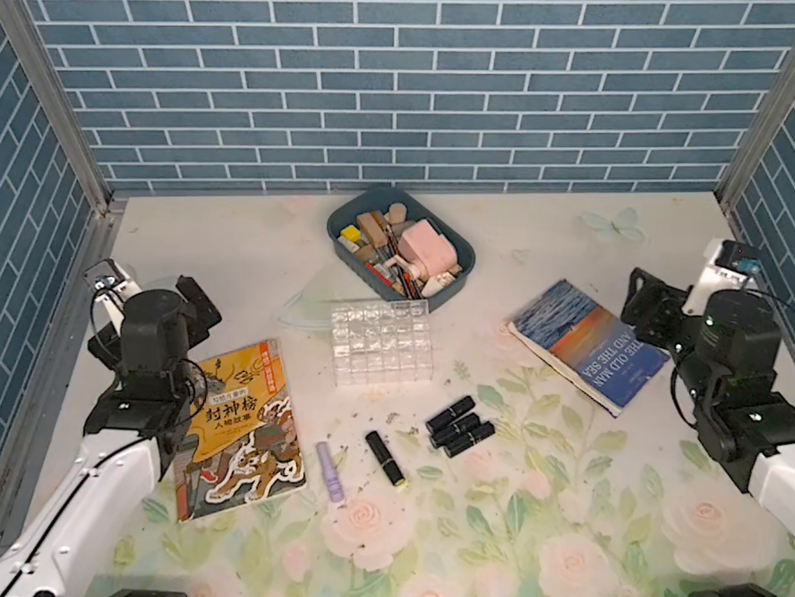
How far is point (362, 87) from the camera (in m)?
1.090
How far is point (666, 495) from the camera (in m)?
0.889
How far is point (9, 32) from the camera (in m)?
0.979
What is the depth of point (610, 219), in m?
1.202
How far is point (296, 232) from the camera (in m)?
1.181
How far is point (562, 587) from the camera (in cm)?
81.4
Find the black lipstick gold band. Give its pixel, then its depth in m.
(394, 471), 0.897 m
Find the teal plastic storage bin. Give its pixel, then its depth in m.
(392, 240), 1.117 m
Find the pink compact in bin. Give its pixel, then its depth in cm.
(421, 244), 106.8 cm
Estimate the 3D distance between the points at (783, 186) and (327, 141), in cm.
78.5
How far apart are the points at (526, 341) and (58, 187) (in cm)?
82.8
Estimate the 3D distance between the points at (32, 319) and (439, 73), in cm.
76.3
